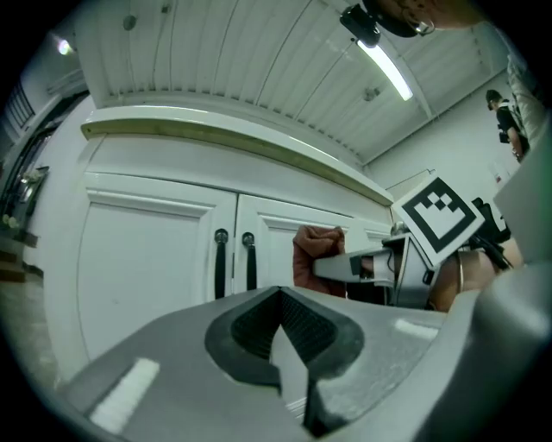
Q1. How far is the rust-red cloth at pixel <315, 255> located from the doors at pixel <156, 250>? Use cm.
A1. roughly 21.0 cm

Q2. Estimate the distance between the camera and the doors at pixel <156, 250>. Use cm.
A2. roughly 13.1 cm

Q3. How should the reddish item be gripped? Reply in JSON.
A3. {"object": "reddish-brown cloth", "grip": "pinch a fold between the jaws", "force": "gentle but firm", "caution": "avoid hitting the other gripper holding it"}

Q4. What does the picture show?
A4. A fisheye view past a gripper's dark jaws shows a white cabinet with dark handles, while another gripper bearing a black-and-white marker holds a reddish-brown cloth near it and people stand at the right.

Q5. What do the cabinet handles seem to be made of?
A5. They seem to be made of dark metal.

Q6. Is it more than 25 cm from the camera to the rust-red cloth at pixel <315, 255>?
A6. no

